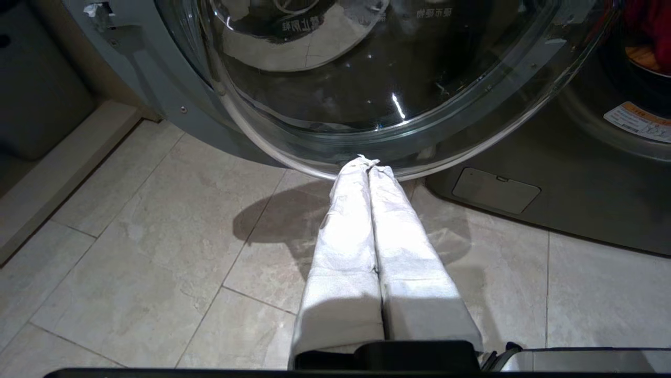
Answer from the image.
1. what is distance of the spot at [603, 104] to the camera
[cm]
Along the camera's viewing axis, the spot at [603, 104] is 55.2 centimeters out.
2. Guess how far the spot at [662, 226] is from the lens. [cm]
The distance from the camera to the spot at [662, 226] is 68.3 centimeters.
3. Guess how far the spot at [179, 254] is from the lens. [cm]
Along the camera's viewing axis, the spot at [179, 254] is 78.1 centimeters out.
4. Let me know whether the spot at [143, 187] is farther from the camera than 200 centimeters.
no
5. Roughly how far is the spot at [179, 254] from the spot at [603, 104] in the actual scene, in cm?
The distance separating the spot at [179, 254] and the spot at [603, 104] is roughly 87.8 centimeters.
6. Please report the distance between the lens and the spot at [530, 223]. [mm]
The spot at [530, 223] has a depth from the camera of 818 millimeters.
